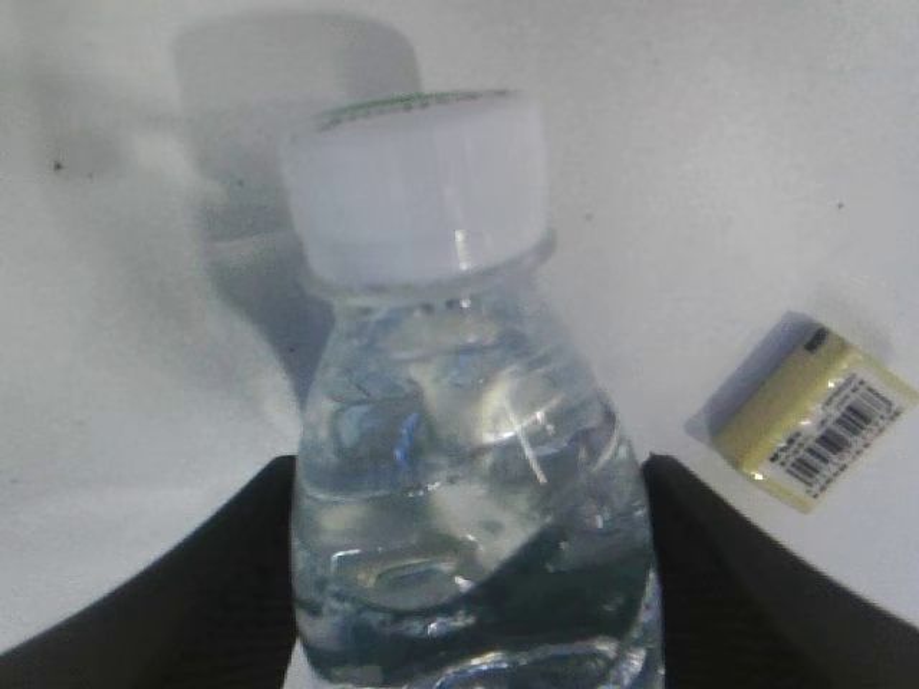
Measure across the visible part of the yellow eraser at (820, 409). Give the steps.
True size ~ 3.1 cm
Edges: (752, 479), (872, 358)
Size in the image = sqrt((872 - 752)**2 + (479 - 358)**2) = 170 px
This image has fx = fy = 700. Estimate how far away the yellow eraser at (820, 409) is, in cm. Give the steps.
Depth = focal length * true size / size in the image = 700 * 3.1 / 170 = 12.8 cm
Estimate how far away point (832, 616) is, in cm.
7.3
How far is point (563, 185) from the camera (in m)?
0.120
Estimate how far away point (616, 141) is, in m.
0.118
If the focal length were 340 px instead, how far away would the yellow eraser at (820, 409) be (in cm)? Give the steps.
Depth = focal length * true size / size in the image = 340 * 3.1 / 170 = 6.2 cm
